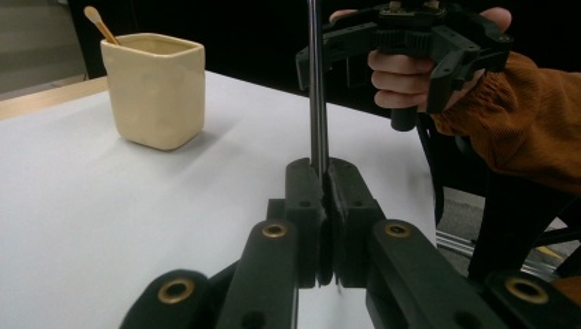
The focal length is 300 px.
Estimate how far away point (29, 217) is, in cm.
23.4
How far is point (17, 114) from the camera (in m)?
0.402
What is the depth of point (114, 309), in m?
0.185
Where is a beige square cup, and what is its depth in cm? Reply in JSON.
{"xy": [156, 65], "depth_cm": 28.3}
